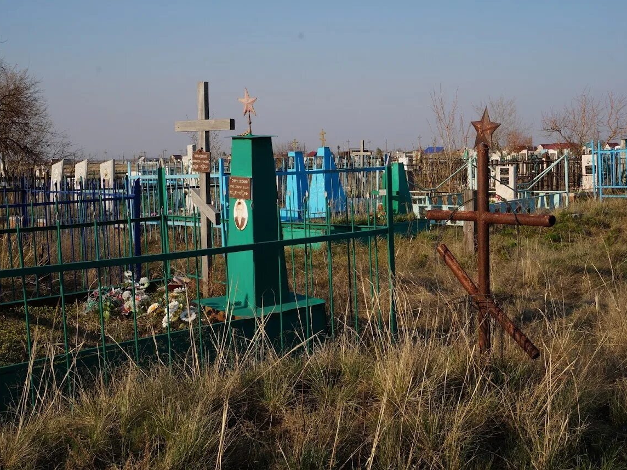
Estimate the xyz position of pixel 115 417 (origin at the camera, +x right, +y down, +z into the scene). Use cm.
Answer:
(-96, 89, 338)

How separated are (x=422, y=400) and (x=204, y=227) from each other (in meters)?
5.36

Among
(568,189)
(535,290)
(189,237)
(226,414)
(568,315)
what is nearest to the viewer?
(226,414)

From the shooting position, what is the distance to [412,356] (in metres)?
3.99

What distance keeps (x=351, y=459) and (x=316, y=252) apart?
781 centimetres

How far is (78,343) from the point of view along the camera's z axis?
513 centimetres

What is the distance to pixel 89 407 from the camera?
3.45 m

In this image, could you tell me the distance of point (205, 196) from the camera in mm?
8325

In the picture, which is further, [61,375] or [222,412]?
[61,375]

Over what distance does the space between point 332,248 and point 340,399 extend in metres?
7.14

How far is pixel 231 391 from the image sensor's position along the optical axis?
3.74 meters

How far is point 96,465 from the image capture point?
123 inches

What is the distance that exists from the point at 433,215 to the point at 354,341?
3.50 feet

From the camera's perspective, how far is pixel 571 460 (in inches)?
135

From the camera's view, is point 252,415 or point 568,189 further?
point 568,189

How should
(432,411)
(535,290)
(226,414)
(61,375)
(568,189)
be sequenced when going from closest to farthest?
(226,414) → (432,411) → (61,375) → (535,290) → (568,189)

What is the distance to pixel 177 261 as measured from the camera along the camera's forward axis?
951 cm

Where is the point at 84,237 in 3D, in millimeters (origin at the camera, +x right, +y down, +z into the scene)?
(-3031, 33, 9231)

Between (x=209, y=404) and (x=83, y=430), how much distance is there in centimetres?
61

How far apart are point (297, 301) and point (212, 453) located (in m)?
2.20

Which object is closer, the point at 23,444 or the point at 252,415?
the point at 23,444

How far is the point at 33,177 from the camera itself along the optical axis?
12.8m

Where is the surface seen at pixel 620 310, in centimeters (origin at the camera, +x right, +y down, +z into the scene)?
(270, 66, 609)
